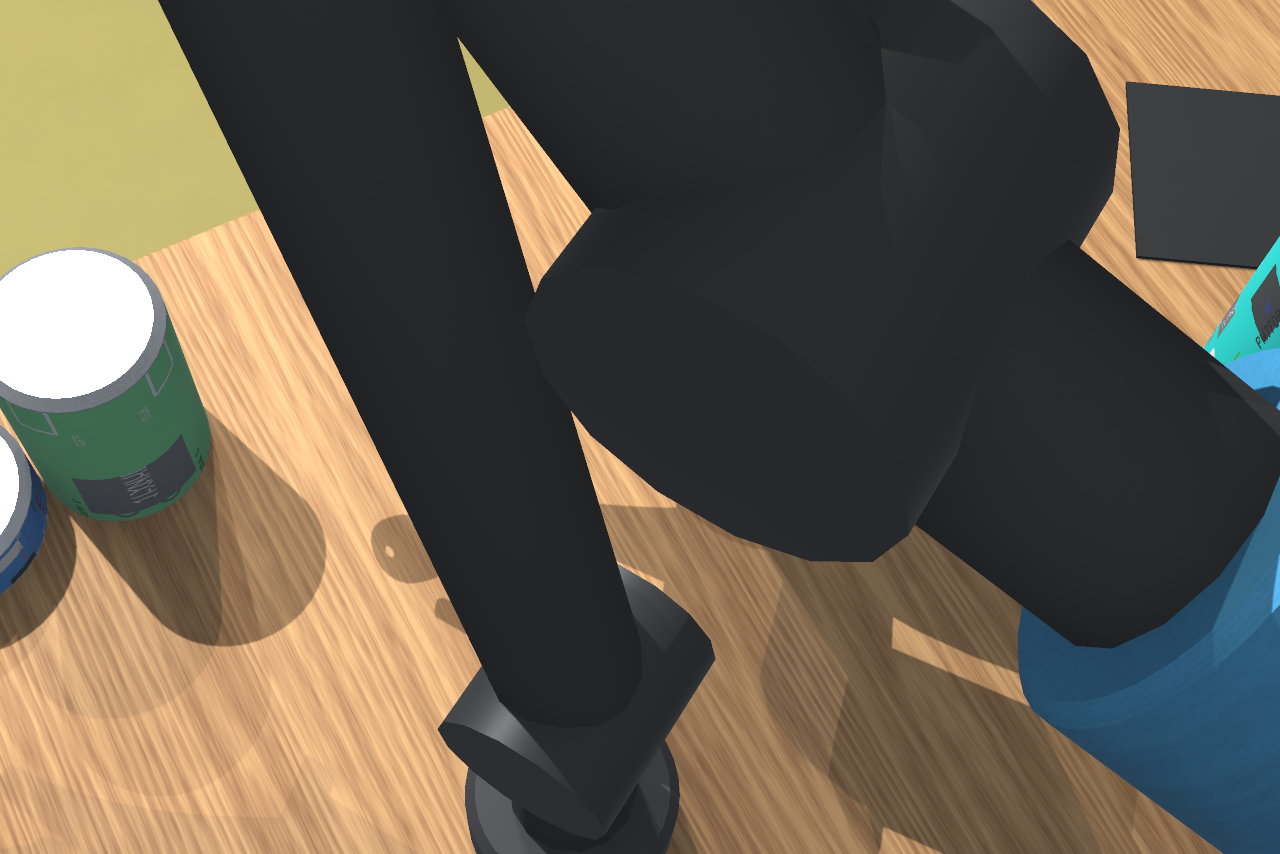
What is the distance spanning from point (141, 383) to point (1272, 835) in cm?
50.3

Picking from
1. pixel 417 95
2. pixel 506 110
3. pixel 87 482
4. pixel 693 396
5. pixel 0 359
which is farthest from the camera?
pixel 506 110

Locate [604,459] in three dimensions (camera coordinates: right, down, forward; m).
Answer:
(-0.016, 0.014, 0.777)

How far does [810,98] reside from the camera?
0.230 metres

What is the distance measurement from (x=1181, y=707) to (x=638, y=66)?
119 mm

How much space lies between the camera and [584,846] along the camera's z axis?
25.87 inches

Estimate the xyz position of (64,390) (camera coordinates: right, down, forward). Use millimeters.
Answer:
(-217, -14, 656)

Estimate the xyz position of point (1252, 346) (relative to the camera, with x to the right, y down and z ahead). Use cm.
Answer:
(25.8, -3.4, 73.2)

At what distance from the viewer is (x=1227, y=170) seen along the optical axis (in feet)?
2.832

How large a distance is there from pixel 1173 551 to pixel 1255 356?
0.168ft

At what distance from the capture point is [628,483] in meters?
0.772

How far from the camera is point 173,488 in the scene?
743mm

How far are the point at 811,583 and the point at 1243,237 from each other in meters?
0.286

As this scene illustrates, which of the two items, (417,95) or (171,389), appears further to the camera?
(171,389)

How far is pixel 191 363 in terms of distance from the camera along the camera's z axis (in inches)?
31.03

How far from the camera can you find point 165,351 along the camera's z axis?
0.677 m

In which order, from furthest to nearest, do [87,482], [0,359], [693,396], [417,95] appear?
1. [87,482]
2. [0,359]
3. [417,95]
4. [693,396]

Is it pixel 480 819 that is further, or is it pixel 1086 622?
pixel 480 819

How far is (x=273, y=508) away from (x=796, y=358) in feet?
1.863

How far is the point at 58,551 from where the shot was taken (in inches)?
29.30

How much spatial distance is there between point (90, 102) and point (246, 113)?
53.53 inches

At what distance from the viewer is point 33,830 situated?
27.19 inches

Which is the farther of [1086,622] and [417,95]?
[417,95]
